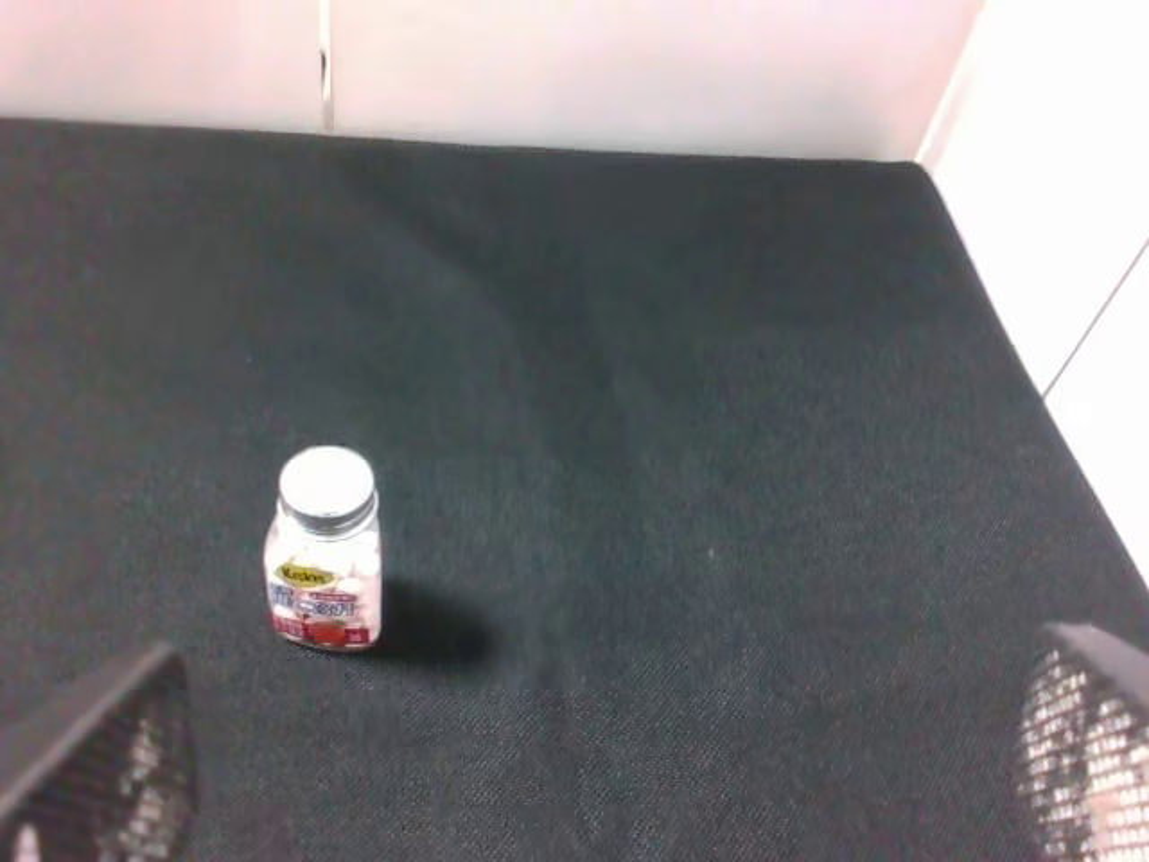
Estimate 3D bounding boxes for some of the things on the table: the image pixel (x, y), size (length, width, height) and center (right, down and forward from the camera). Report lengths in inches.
small white bottle: [322, 548], [1.6, 1.2, 3.3], [-3.5, 1.8, 15.3] in

